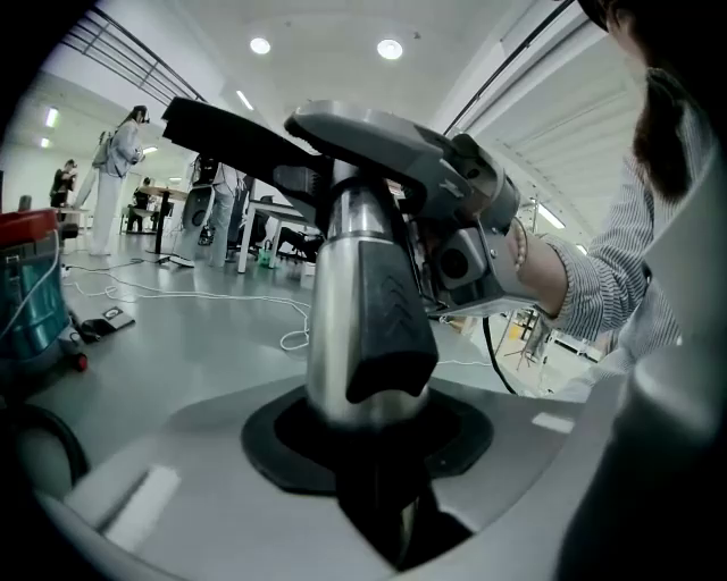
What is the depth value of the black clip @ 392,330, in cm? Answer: I'd say 4.8 centimetres.
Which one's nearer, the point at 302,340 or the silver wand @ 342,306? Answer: The silver wand @ 342,306 is nearer.
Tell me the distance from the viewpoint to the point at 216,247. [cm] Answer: Looks like 131.4 centimetres.
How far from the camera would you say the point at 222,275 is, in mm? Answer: It's roughly 1182 millimetres from the lens.
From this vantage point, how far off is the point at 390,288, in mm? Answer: Roughly 55 millimetres.
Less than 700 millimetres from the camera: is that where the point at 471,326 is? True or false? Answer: False.
